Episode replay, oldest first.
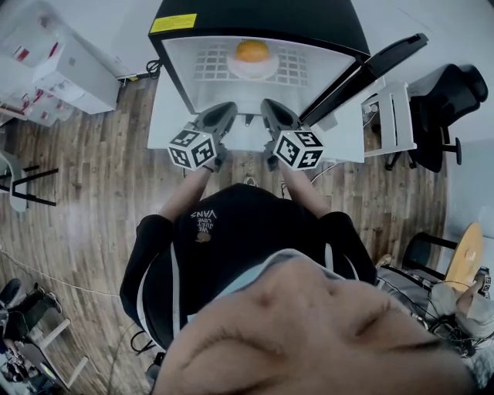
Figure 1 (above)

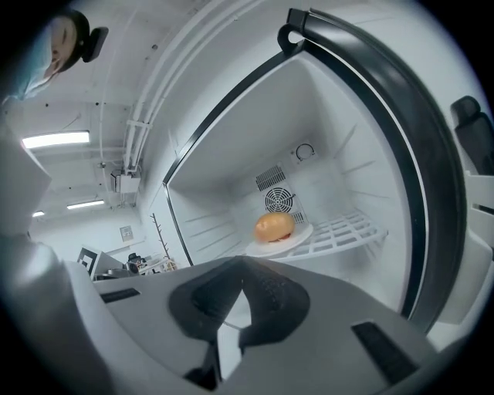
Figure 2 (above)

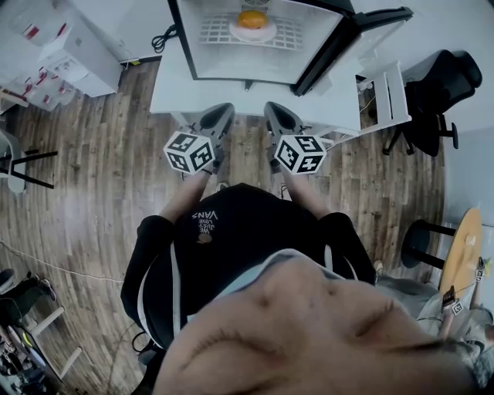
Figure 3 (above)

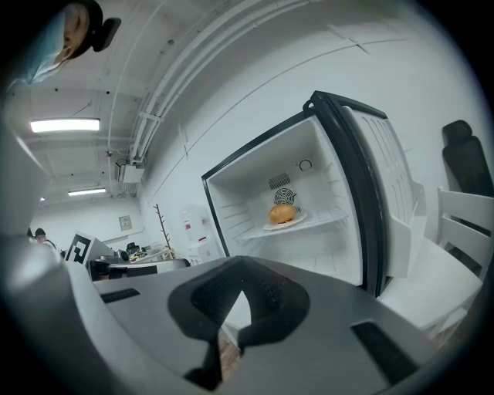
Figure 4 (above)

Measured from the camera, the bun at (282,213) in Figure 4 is 36.5 cm away.
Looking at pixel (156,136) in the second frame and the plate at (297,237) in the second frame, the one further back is pixel (156,136) in the second frame.
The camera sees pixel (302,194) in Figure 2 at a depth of 29.6 cm.
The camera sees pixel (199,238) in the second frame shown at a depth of 29.0 cm.
